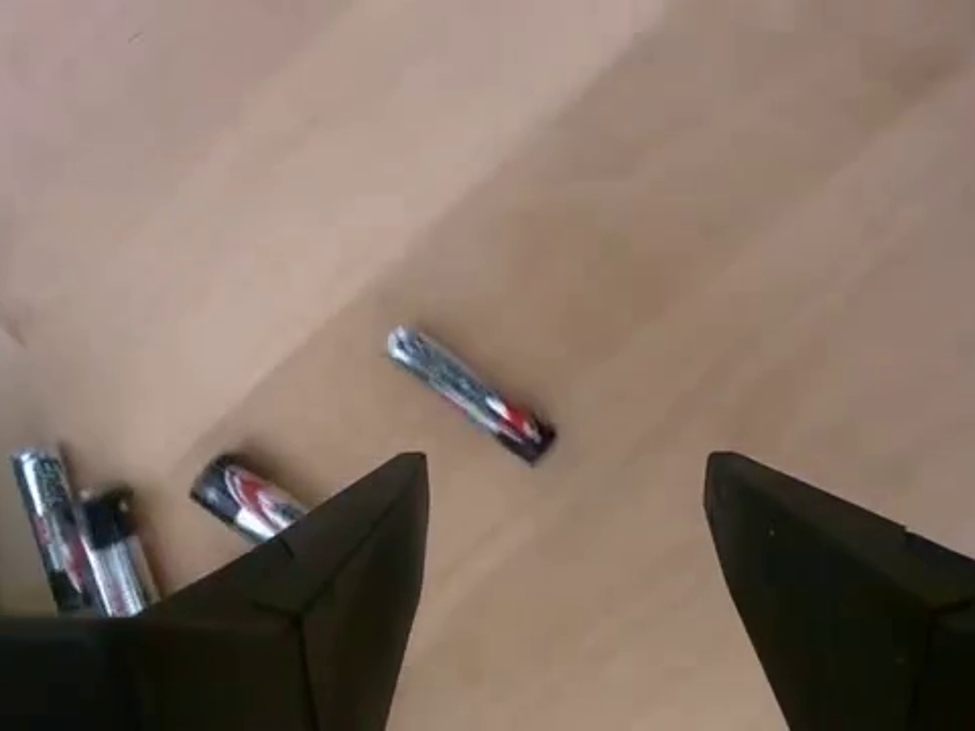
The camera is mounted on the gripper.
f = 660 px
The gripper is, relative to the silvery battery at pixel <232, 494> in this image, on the right.
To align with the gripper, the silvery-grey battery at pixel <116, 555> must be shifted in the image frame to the right.
